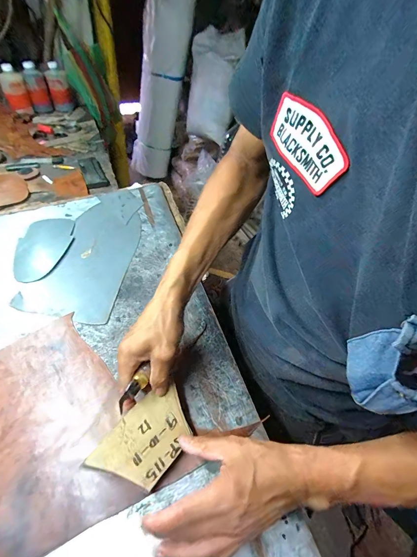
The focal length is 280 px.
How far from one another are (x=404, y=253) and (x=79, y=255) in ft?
1.665

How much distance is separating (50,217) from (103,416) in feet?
1.423

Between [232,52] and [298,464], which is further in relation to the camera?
[232,52]

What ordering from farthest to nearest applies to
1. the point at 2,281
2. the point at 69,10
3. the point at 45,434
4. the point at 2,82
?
1. the point at 69,10
2. the point at 2,82
3. the point at 2,281
4. the point at 45,434

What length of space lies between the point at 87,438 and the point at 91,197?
492 mm

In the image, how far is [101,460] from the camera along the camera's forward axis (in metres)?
0.296

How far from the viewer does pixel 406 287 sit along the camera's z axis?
0.182 metres

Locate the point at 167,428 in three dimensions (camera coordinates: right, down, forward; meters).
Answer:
(-0.049, 0.176, 0.332)

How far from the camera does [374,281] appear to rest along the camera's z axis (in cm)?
20.9

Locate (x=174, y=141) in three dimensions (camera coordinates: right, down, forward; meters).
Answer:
(-0.292, -1.154, 2.277)

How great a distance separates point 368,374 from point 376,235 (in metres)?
0.110

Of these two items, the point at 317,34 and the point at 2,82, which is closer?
the point at 317,34

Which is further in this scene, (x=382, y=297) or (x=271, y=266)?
(x=271, y=266)

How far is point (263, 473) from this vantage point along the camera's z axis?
26.8 centimetres

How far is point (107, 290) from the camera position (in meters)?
0.479

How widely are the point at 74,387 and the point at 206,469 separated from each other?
19.8cm

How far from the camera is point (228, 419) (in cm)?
36.5

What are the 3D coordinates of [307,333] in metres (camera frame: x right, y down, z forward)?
(0.101, 0.056, 0.289)

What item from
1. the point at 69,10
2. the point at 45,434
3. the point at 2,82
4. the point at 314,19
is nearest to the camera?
the point at 314,19

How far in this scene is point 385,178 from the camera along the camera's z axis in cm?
17.5

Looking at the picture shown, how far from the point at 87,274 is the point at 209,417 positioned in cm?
31.7

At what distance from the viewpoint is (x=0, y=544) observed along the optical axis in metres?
0.277

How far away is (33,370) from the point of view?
15.16 inches
